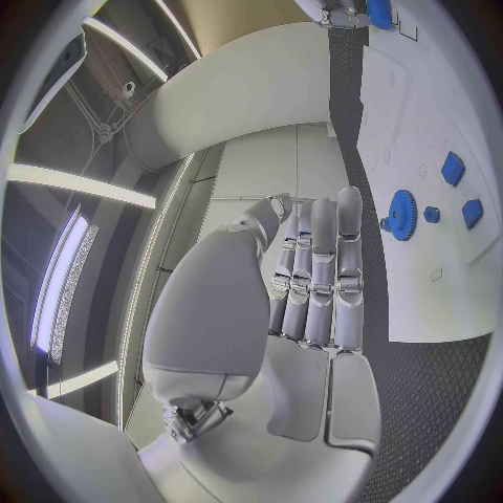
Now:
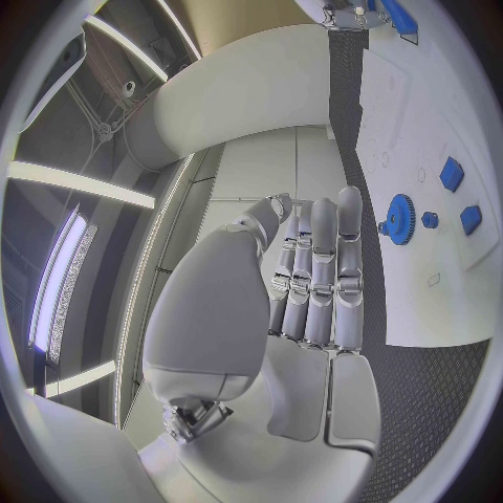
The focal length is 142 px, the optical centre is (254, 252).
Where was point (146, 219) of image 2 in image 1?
[147, 219]
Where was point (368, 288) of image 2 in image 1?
[370, 285]
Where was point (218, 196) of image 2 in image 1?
[219, 195]
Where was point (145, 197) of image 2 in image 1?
[145, 197]
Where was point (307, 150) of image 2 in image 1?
[308, 148]
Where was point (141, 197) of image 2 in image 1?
[142, 197]
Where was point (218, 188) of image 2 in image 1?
[219, 187]
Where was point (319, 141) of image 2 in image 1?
[320, 139]
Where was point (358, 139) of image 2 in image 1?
[359, 136]
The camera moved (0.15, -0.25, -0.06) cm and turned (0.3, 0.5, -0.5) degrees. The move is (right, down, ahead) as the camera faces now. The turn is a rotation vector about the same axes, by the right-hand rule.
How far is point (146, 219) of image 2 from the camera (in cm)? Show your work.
Match in image 1: (147, 219)
Lens distortion: too large to triangulate
Depth by eye ≈ 124.8 cm
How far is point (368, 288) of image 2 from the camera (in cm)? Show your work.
Match in image 1: (370, 285)
Lens distortion: too large to triangulate
Depth by eye ≈ 27.1 cm
